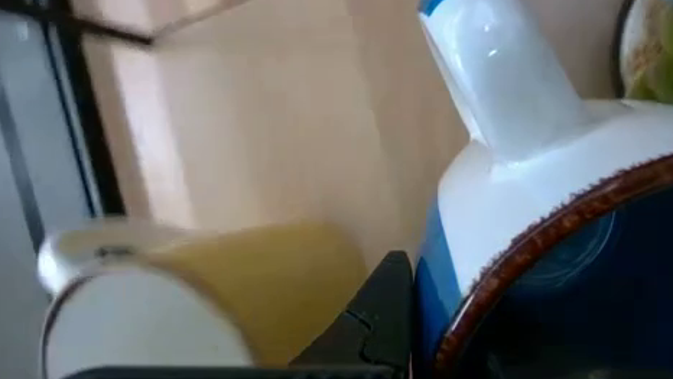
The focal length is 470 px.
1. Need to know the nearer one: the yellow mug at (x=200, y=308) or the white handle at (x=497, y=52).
white handle
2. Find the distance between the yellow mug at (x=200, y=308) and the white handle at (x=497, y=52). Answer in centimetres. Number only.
11.4
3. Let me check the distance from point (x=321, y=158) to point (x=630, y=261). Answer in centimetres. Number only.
16.4
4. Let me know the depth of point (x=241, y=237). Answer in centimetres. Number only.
19.9
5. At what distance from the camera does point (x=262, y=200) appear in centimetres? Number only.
26.4
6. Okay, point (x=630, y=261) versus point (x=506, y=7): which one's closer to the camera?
point (x=506, y=7)
